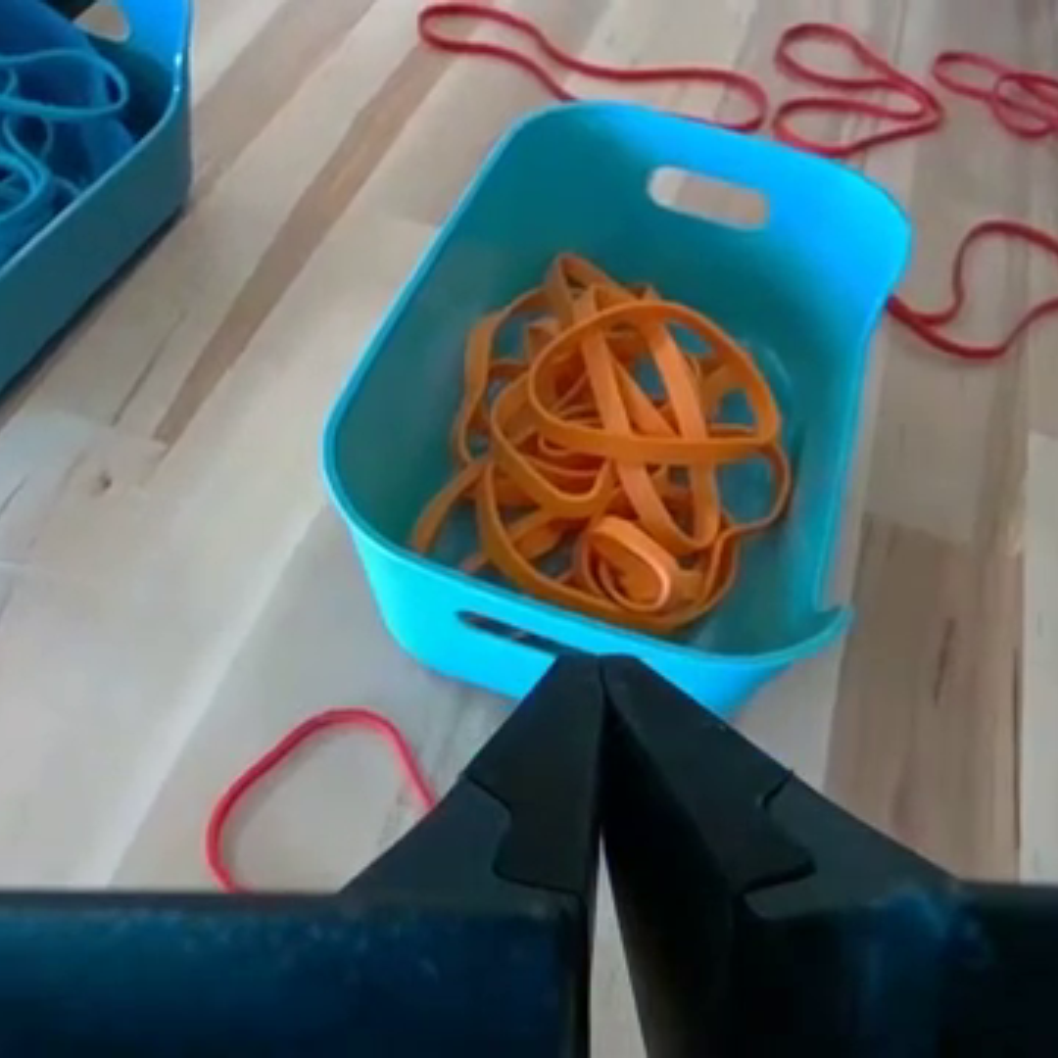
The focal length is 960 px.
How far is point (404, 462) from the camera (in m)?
0.220
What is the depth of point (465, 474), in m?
0.227
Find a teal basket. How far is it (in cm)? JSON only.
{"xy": [794, 277], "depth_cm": 26.1}
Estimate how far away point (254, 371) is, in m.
0.266
